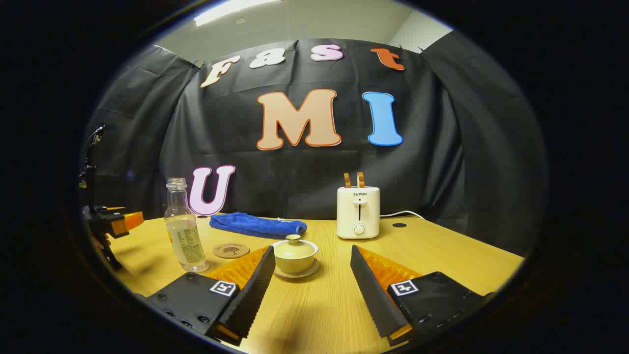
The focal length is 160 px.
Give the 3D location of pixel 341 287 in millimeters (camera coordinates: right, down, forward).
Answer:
(44, 202, 205)

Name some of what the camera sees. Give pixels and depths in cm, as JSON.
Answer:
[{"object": "round cork coaster", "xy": [231, 250], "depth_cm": 32.0}]

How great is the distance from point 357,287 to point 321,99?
0.820 meters

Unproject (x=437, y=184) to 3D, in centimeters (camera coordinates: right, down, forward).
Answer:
(62.4, 2.2, 63.3)

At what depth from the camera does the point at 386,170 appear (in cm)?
69.5

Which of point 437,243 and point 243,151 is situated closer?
point 437,243

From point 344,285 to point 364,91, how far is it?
889 mm

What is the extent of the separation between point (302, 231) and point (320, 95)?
71.4cm

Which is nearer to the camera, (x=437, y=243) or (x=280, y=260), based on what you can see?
(x=280, y=260)

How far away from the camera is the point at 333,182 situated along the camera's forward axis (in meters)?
0.750

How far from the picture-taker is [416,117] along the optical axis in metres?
0.647

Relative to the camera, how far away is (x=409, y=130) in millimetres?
663

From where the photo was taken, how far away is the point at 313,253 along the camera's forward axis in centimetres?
23.9

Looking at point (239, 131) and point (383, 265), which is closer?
point (383, 265)

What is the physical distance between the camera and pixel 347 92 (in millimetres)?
681

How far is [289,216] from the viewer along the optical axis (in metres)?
0.779

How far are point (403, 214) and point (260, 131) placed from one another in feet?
2.850

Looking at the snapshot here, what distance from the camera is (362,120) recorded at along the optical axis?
0.694 m
